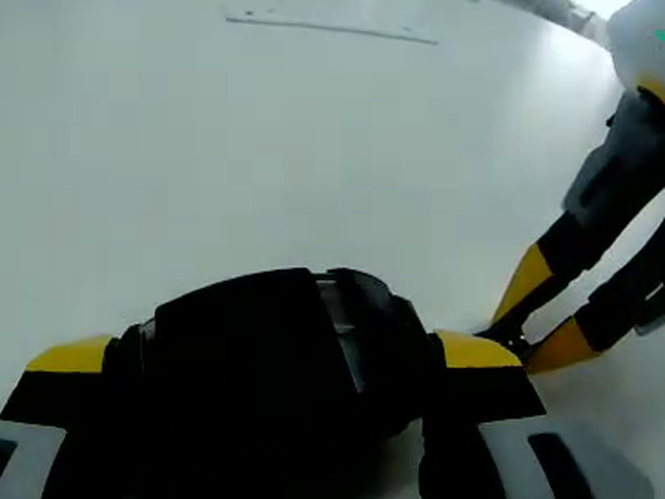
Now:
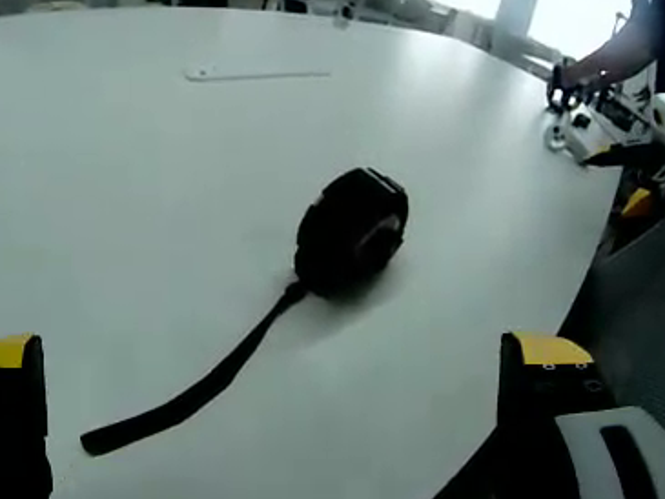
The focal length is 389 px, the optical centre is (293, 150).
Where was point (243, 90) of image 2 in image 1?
[295, 40]
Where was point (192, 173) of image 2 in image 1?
[118, 150]
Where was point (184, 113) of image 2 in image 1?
[182, 59]
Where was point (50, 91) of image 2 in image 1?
[46, 17]
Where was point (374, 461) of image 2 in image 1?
out of view
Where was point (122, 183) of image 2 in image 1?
[19, 146]
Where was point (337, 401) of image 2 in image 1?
out of view
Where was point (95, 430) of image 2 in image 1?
out of view
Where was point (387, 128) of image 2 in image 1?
[492, 132]
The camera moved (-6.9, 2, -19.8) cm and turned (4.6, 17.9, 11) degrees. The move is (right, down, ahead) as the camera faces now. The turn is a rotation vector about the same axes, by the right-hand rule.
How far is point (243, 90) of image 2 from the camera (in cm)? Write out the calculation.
Match in image 1: (295, 40)
Lens distortion: small
Corrected for the turn = (295, 40) rotated by (-4.6, -17.9, -11) degrees = (152, 82)
Disparity in x = 152 - 243 = -91 px
Pixels from centre = 152 - 293 = -141 px
Depth = (focal length * move right - pixels from centre * move ahead) / disparity = (389 * (-6.9) - (-141) * (-19.8)) / (-91) = (-2684.1 - 2791.8) / (-91) = -5475.9 / (-91) = 60.2 cm
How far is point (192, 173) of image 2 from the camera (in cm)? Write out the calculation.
Match in image 1: (118, 150)
Lens distortion: too large to triangulate
Depth by eye: about 37.9 cm
